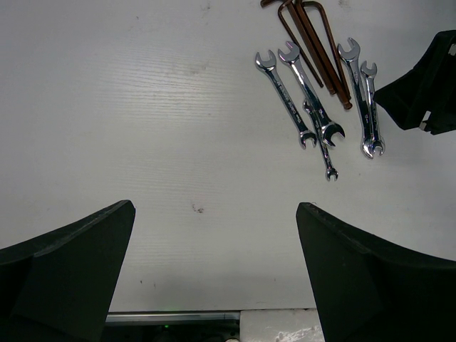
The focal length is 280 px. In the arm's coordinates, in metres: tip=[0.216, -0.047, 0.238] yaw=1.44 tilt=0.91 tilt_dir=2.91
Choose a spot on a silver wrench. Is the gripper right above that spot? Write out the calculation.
Silver wrench: at (266, 67)
Going straight down, the gripper lands at: (199, 191)
Error right in the image ≈ 0.090 m
Error up in the image ≈ 0.167 m
Image right, in the arm's axes = (cos(yaw), sin(yaw)) = (cos(1.44), sin(1.44)) = (0.130, 0.991)
Image up, in the arm's axes = (-sin(yaw), cos(yaw)) = (-0.991, 0.130)
Move = error right × image right + error up × image up = 0.090 × (0.130, 0.991) + 0.167 × (-0.991, 0.130) = (-0.154, 0.111) m
Target = tip + move = (0.216, -0.047) + (-0.154, 0.111) = (0.062, 0.064) m
Distance to move = √((-0.154)² + 0.111²) = 0.190 m
Lined up (within 0.02 m)? 0.190 ≥ 0.02, so no
